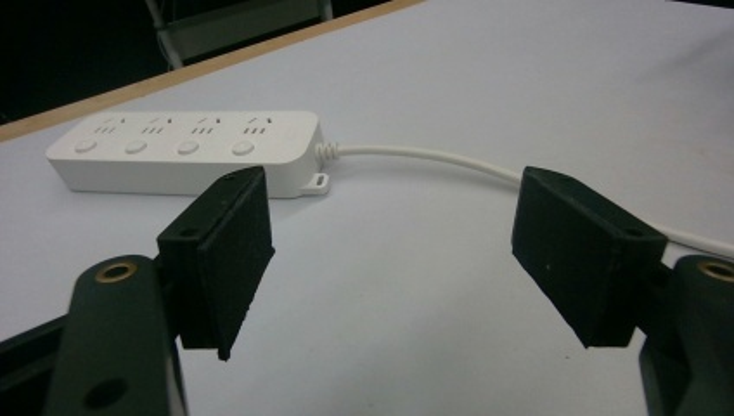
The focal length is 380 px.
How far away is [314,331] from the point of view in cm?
18.7

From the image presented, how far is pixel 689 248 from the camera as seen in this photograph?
0.206 meters

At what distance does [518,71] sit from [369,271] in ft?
0.936

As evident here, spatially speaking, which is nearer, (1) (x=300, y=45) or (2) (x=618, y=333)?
(2) (x=618, y=333)

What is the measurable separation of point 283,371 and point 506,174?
0.182 m

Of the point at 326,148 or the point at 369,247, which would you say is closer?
the point at 369,247

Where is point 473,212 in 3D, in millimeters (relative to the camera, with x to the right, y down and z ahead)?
(69, 3, 239)

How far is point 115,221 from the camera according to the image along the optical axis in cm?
26.2

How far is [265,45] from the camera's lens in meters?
0.555

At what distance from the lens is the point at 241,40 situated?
1918 millimetres

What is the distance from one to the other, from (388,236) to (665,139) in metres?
0.226

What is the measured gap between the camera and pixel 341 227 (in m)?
0.239

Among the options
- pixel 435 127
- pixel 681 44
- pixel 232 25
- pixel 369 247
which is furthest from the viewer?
pixel 232 25

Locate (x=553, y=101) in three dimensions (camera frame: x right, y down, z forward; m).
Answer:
(0.167, -0.094, 0.332)

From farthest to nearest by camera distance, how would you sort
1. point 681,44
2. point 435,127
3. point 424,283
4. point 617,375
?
point 681,44 → point 435,127 → point 424,283 → point 617,375

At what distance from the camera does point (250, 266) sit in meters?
0.094

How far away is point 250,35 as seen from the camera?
1935 mm

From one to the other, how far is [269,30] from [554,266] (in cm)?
219.7

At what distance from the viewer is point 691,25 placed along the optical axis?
426mm

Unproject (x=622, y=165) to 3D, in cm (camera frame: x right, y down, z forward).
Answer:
(18.0, -2.9, 26.0)

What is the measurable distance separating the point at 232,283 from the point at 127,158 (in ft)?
0.757

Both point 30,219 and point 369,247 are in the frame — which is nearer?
point 369,247

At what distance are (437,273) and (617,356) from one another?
89mm
